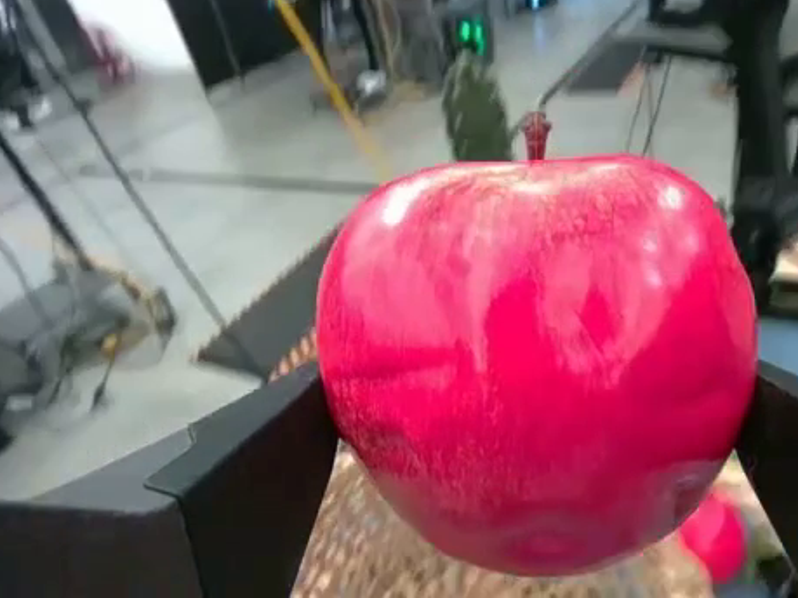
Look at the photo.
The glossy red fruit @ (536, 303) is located 3.7 centimeters from the end effector's fingertips.
